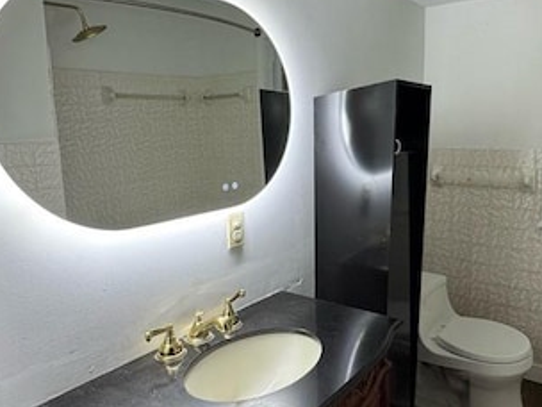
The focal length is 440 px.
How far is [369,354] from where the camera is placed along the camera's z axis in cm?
123

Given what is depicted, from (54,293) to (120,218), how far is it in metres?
0.23

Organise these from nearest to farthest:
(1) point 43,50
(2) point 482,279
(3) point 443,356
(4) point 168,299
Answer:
(1) point 43,50 → (4) point 168,299 → (3) point 443,356 → (2) point 482,279

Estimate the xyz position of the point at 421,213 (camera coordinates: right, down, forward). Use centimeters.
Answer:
(66, 4, 180)

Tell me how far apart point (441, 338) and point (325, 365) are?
1.09 meters

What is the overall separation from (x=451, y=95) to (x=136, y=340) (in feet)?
6.67

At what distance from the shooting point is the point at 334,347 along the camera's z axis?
1.29 meters

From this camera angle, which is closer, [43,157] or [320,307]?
[43,157]

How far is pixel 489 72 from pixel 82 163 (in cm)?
207

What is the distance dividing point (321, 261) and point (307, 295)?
15 cm

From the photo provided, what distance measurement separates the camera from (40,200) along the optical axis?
1106 mm

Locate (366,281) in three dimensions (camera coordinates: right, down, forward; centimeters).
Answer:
(39, 30, 169)

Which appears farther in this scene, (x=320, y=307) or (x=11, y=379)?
(x=320, y=307)

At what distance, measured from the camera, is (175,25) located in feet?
4.27

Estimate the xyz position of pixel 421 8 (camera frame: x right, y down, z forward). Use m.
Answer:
(0.88, -1.13, 2.37)

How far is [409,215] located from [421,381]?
1064mm

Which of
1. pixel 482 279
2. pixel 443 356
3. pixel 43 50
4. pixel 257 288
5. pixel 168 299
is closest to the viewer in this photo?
pixel 43 50

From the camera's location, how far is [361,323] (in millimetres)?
1407

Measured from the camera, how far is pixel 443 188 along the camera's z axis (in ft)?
8.19

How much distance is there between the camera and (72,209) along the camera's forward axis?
1159mm

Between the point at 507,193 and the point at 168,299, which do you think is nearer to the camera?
the point at 168,299

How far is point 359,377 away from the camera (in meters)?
1.15

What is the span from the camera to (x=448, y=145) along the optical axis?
2440 millimetres
